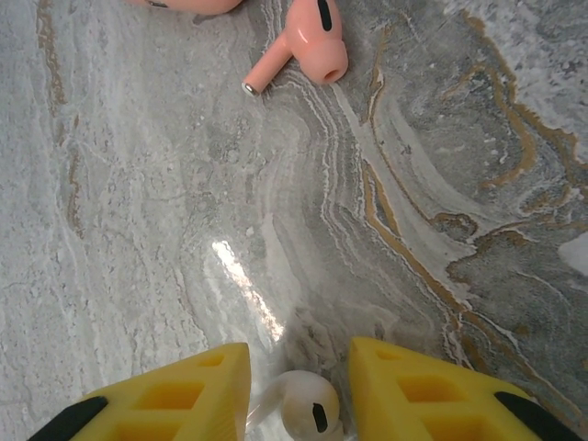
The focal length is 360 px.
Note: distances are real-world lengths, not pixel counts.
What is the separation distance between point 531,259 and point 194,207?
0.309 feet

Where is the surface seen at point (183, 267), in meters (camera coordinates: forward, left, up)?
(0.117, 0.037, -0.016)

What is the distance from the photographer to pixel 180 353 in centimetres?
11.7

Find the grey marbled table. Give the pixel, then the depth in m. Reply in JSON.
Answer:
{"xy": [138, 184], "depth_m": 0.126}

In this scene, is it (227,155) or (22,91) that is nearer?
(227,155)

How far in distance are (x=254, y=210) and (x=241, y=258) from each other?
0.015m

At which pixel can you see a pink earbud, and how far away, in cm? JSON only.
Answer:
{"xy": [312, 41], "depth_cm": 9.1}

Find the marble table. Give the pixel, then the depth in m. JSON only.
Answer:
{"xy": [138, 230], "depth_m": 0.125}

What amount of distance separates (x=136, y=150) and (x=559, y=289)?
13.1 centimetres

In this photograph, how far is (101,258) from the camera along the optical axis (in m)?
0.131

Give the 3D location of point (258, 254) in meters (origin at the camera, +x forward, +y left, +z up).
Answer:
(0.107, 0.011, -0.010)

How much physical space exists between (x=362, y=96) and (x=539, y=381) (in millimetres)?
80

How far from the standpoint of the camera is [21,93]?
15.2cm

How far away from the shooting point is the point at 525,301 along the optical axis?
81mm

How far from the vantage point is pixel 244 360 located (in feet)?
0.287

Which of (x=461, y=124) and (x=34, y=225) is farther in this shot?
(x=34, y=225)

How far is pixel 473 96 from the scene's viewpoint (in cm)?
8.6

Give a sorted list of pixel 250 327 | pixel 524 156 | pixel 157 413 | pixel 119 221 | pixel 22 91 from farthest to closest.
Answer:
pixel 22 91, pixel 119 221, pixel 250 327, pixel 524 156, pixel 157 413

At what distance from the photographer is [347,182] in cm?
9.7

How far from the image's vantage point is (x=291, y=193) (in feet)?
0.339
